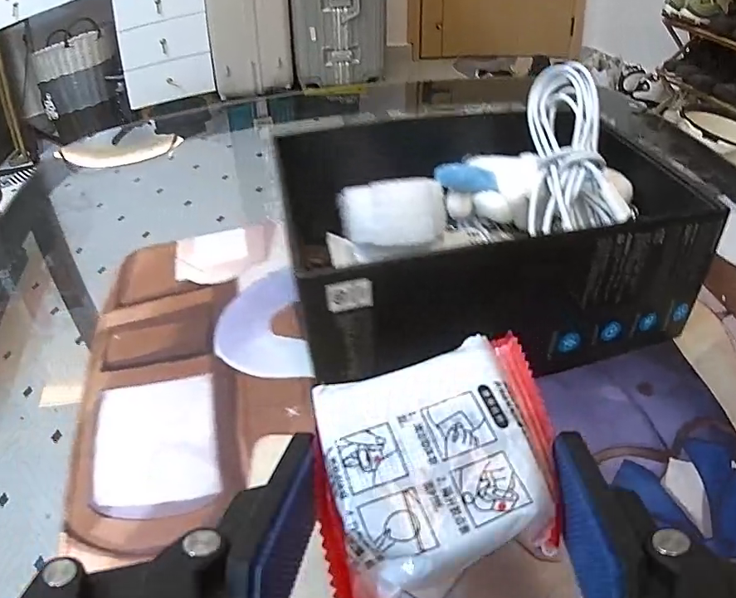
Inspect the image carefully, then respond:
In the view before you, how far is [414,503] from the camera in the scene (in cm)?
9.8

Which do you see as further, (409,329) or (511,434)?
(409,329)

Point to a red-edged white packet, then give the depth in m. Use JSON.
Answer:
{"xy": [438, 487], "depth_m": 0.100}

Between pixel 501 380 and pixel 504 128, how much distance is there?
183 mm

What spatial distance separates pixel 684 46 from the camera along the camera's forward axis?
148.6 centimetres

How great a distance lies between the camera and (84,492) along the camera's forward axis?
173 mm

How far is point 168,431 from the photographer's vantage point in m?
0.196

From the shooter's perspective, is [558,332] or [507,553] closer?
[507,553]

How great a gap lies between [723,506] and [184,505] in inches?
8.01

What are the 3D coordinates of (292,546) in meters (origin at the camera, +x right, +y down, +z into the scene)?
(-0.016, 0.048, 0.091)

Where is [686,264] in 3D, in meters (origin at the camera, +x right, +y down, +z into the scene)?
(0.133, -0.016, 0.184)

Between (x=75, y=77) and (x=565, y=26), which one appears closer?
(x=75, y=77)

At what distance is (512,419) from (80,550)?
164mm

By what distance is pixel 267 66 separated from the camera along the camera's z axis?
172.8 cm

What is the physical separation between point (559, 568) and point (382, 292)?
108mm

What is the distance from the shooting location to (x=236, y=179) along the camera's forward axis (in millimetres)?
384

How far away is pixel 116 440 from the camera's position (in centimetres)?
19.2

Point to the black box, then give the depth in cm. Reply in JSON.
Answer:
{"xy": [500, 292], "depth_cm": 16.7}

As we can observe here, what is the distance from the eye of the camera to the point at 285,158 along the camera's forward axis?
0.775 ft
